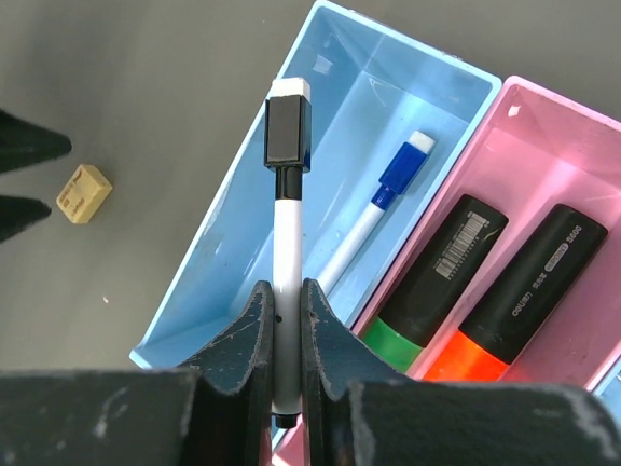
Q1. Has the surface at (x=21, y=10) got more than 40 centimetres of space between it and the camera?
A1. Nope.

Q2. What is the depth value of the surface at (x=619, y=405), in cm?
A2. Close to 19.4 centimetres.

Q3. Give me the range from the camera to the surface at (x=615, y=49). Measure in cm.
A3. Approximately 18.9 centimetres.

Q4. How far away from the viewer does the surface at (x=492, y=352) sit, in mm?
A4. I'd estimate 192 millimetres.

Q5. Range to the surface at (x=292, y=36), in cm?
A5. 23.1 centimetres.

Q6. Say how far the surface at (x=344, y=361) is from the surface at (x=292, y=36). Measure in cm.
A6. approx 20.2 centimetres

